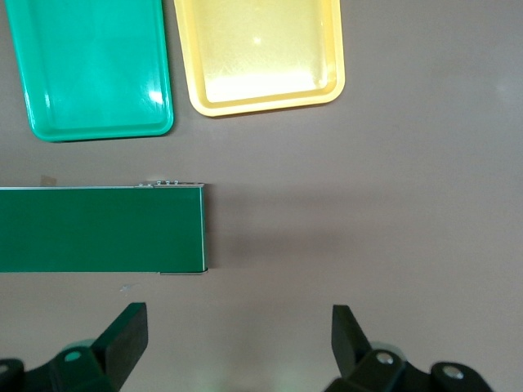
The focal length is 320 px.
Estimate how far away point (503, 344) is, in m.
0.65
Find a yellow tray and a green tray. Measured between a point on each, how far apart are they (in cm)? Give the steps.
Yellow tray: at (258, 55), depth ≈ 54.6 cm
Green tray: at (91, 56), depth ≈ 54.6 cm
Difference in the image plane ≈ 29.1 cm
Depth difference = 54.6 - 54.6 = 0.0 cm
Total distance = √(difference in the image plane² + depth difference²) = √(29.1² + 0.0²) = 29.1 cm
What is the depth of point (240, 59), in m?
0.55
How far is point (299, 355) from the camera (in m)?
0.66
